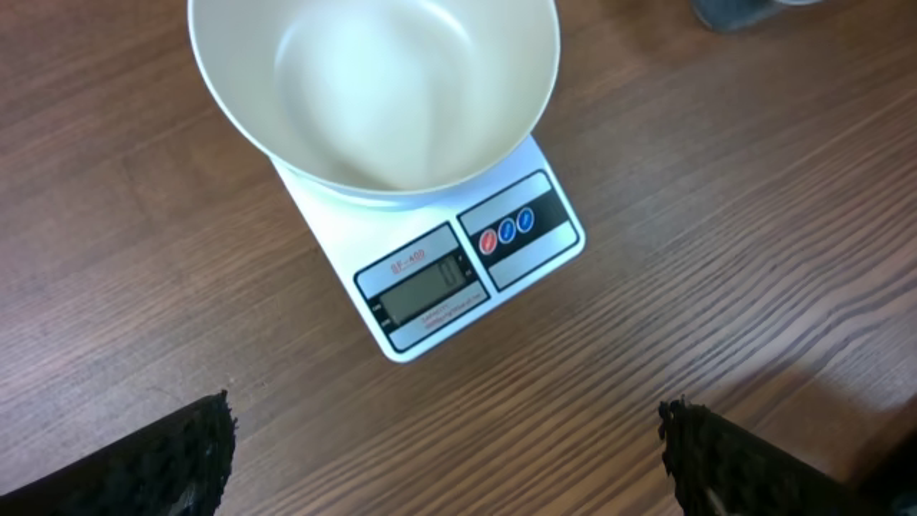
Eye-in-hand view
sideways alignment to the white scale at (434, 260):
14 mm left
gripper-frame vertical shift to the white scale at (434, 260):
53 mm down
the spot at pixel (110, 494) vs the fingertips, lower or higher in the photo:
lower
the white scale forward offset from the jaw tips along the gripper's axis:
183 mm
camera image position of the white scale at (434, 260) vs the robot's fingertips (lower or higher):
higher
